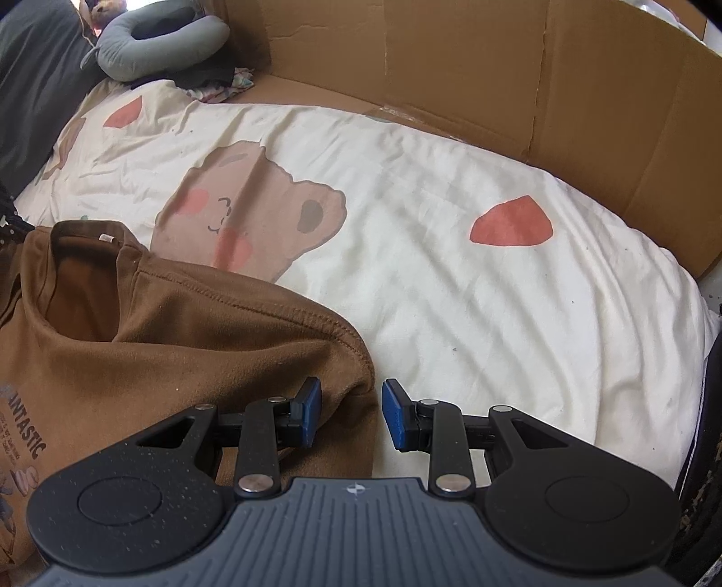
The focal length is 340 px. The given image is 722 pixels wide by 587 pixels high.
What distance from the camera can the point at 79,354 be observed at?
0.140 m

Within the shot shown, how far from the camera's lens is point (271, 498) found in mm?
53

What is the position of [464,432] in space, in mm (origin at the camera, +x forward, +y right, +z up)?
(78, 26, -31)

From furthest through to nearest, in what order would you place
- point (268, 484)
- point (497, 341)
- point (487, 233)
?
point (487, 233) > point (497, 341) > point (268, 484)

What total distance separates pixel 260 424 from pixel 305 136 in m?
0.338

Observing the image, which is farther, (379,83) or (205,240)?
(379,83)

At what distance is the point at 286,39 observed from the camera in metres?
0.431

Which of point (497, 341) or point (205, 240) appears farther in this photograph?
point (205, 240)

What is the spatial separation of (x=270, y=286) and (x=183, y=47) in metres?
0.539

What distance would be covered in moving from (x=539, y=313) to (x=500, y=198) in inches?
4.58

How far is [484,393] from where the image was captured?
18.3 centimetres

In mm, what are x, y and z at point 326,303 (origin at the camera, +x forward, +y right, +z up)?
(222, -23, 4)

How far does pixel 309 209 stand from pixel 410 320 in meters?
0.129

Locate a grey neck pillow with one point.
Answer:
(163, 40)

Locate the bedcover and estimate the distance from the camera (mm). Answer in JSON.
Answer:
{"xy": [451, 294], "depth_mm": 220}

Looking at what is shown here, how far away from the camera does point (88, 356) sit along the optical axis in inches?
5.56

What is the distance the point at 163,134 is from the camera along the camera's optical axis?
1.246 ft

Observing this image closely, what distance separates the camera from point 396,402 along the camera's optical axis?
0.109 meters

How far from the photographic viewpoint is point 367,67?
0.374m

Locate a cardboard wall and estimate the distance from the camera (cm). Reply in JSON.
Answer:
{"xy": [496, 67], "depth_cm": 24.8}
